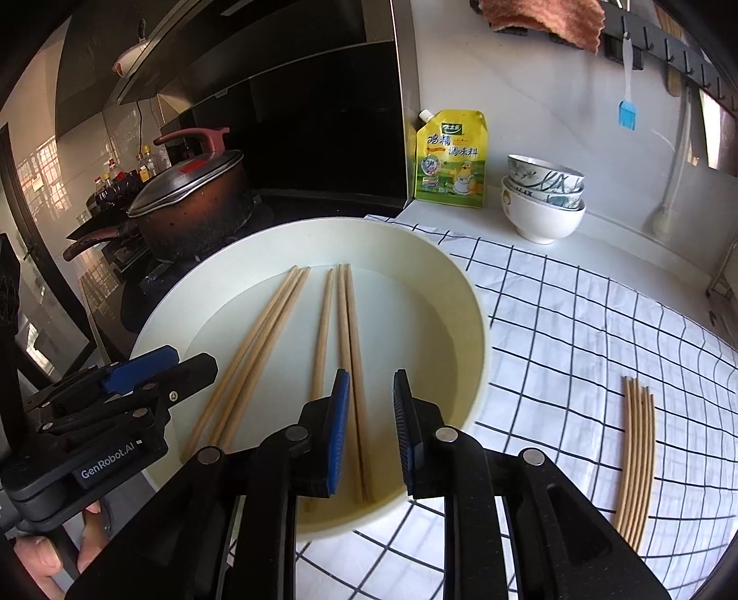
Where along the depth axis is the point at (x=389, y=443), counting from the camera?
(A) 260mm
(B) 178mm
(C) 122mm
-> B
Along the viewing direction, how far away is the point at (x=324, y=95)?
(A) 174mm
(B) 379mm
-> B
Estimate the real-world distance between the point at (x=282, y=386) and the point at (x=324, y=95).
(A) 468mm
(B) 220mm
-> A
